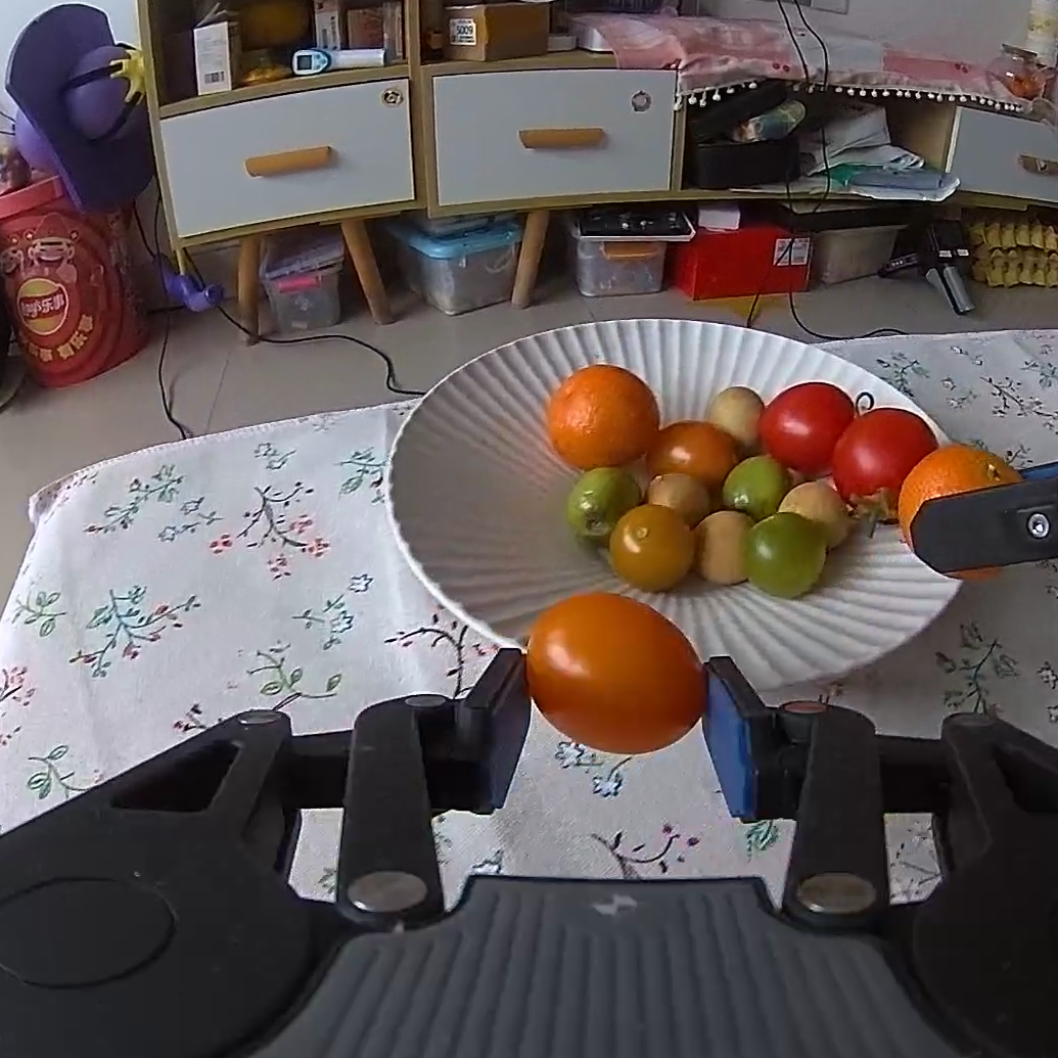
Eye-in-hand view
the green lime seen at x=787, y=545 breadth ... 0.026 m.
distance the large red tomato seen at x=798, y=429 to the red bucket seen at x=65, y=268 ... 1.147 m.
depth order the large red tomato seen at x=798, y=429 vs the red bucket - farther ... The red bucket.
